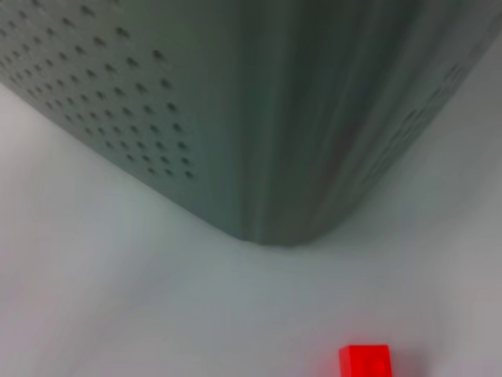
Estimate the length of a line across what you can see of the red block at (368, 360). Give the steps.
Actual span ≈ 2.1 cm
Opposite edges: (339, 360), (390, 360)
Span in the image = 390 - 339 = 51 px
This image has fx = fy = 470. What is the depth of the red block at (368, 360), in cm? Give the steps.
Distance = focal length × actual span / span in the image = 470 × 2.1 / 51 = 19.4 cm
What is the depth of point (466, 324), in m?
0.207
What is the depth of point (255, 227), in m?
0.182
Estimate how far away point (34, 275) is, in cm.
21.1
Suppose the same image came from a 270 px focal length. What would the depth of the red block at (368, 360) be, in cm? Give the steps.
Distance = focal length × actual span / span in the image = 270 × 2.1 / 51 = 11.1 cm
